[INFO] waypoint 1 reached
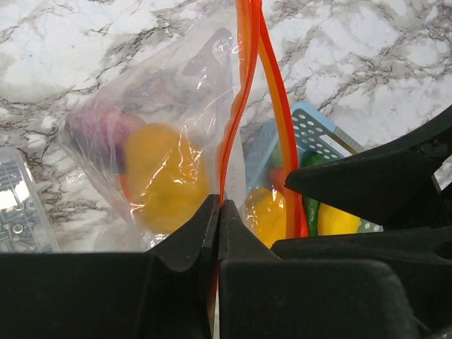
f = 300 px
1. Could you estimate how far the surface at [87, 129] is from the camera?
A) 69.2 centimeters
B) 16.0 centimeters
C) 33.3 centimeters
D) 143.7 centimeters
C
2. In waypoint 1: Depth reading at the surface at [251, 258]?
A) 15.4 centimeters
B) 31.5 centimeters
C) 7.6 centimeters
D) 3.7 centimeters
C
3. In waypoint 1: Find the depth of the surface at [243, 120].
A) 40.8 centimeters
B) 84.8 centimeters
A
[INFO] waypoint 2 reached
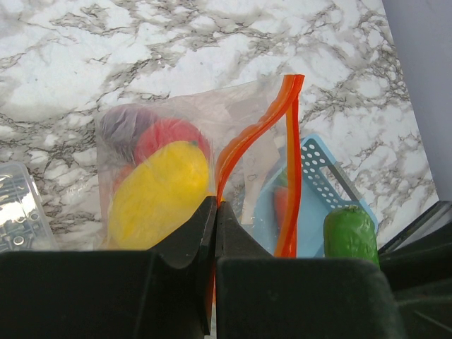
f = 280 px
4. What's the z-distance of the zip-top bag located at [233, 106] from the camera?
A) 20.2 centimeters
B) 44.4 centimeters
B
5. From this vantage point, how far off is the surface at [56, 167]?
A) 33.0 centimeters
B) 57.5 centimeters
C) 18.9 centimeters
A
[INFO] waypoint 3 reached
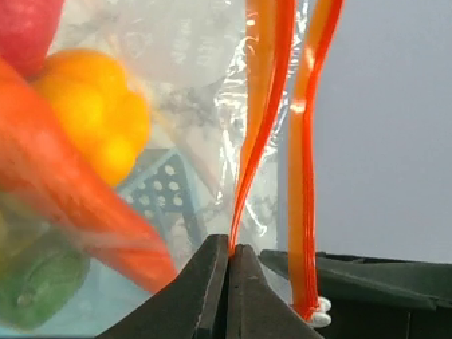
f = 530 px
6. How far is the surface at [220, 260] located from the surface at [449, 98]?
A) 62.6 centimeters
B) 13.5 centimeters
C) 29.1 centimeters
A
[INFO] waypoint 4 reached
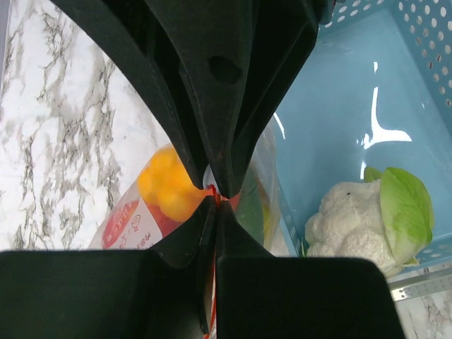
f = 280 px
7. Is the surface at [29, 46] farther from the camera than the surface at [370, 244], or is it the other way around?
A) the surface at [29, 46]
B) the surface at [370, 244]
A
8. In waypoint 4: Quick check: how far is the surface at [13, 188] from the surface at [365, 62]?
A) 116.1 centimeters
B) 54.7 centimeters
B
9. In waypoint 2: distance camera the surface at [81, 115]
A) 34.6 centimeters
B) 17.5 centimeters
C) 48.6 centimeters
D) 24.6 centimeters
A
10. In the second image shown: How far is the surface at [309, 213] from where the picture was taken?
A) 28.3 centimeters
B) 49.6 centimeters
B
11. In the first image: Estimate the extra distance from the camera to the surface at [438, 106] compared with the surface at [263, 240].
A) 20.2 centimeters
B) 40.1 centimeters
A
